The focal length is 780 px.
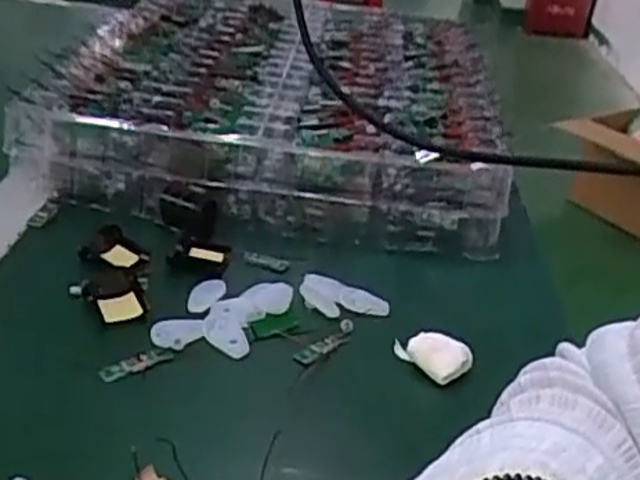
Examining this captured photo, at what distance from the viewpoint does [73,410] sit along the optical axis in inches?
16.93

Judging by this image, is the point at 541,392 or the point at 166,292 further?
the point at 166,292

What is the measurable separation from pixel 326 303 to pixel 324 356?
5.5 centimetres

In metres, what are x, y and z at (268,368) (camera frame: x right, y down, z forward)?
(-0.031, 0.078, 0.473)

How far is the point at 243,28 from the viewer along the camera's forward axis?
97.9cm

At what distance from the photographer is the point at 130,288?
1.720ft

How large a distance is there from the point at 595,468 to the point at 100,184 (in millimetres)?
466

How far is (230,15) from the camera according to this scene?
1.003 meters

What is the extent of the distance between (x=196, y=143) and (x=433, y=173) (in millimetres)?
186

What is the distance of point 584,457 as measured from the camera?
273mm

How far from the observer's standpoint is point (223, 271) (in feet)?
1.811

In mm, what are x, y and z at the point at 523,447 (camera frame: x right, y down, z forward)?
(70, 72, 272)

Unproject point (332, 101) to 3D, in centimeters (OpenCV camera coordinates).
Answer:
(1.2, -13.1, 74.0)

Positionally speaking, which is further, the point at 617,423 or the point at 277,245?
the point at 277,245

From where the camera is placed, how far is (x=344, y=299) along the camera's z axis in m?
0.542

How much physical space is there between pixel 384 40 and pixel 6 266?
0.554 metres

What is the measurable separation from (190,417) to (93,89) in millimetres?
357

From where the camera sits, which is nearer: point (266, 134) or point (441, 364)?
point (441, 364)

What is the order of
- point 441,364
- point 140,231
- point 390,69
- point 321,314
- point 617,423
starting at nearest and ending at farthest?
point 617,423 < point 441,364 < point 321,314 < point 140,231 < point 390,69

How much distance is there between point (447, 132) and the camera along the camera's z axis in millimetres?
681

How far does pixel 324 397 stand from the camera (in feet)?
1.510

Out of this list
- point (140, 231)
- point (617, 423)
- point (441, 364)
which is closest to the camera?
point (617, 423)

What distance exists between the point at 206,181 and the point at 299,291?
0.143 m
